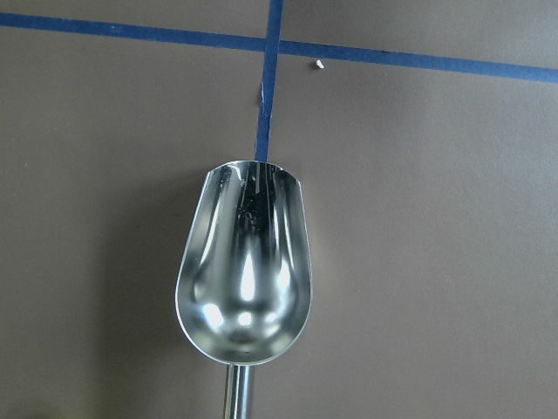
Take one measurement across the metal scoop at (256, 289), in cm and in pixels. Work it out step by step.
Physical span ≈ 9.9 cm
Edge pixels: (176, 289), (311, 289)
Span in the image = 311 - 176 = 135 px
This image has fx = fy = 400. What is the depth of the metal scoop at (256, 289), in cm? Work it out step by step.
Depth = focal length · physical span / span in the image = 400 · 9.9 / 135 = 29.3 cm
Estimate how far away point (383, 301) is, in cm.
33.2
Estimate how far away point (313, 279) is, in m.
0.331
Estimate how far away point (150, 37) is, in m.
0.312
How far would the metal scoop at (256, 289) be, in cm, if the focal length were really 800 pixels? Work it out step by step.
Depth = focal length · physical span / span in the image = 800 · 9.9 / 135 = 58.7 cm
